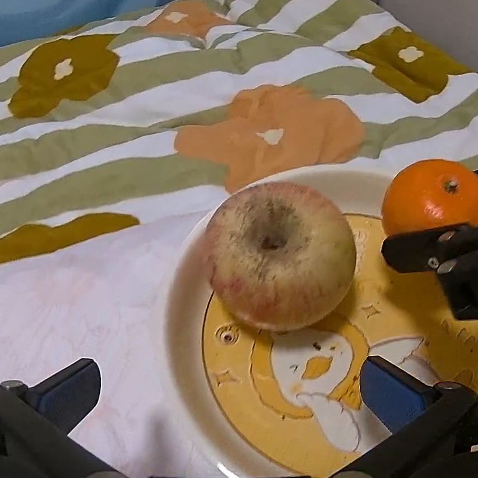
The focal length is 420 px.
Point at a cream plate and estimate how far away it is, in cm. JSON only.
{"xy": [181, 327], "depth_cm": 20.8}
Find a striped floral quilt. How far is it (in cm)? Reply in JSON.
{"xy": [137, 114], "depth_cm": 65.9}
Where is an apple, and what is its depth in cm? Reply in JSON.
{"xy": [281, 255], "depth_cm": 17.8}
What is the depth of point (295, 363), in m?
0.21
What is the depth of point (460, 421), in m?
0.08
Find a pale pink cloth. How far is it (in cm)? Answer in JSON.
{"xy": [24, 305], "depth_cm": 25.2}
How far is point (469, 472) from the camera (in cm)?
5.7
